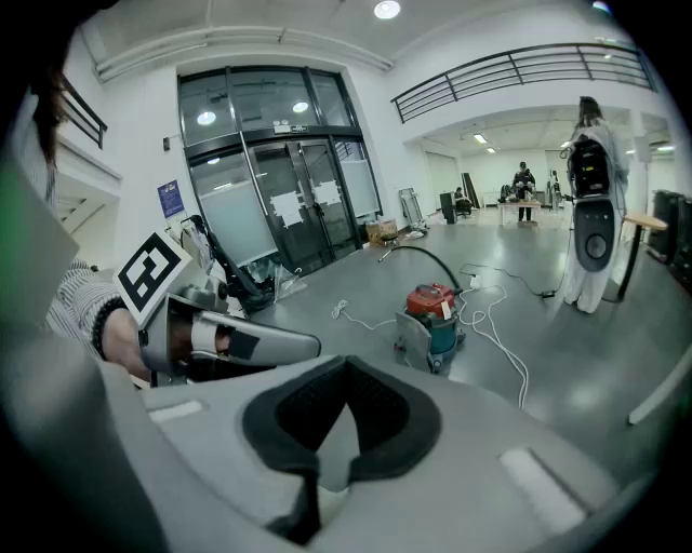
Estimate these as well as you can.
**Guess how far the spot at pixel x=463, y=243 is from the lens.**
2.42 metres

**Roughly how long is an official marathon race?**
About 42 kilometres

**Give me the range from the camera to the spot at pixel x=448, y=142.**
3.91 metres

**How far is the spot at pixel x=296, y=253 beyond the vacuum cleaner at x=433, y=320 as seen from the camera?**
2.14 metres

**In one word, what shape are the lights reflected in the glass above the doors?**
Round

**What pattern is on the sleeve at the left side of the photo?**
Thin dark and light stripes

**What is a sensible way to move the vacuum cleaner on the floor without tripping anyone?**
Unplug it and gather up its cord and hose before lifting it.

